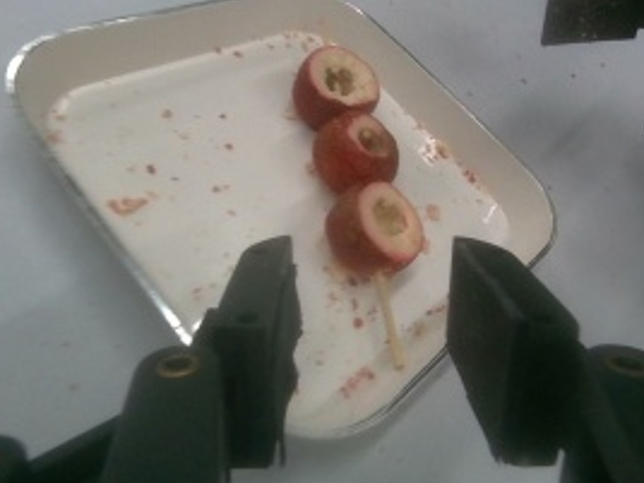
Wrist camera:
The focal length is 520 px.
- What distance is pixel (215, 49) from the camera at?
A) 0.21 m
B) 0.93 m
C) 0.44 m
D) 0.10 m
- A) 0.21 m
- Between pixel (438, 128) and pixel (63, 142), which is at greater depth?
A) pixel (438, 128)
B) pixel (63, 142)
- A) pixel (438, 128)
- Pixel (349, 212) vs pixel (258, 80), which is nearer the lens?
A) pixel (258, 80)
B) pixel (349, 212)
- B) pixel (349, 212)
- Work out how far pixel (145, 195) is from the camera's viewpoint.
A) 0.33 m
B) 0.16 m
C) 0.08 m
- B) 0.16 m
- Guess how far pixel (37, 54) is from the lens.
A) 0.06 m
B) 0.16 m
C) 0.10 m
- B) 0.16 m
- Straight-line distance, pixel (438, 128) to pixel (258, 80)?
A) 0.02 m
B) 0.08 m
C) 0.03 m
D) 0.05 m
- B) 0.08 m
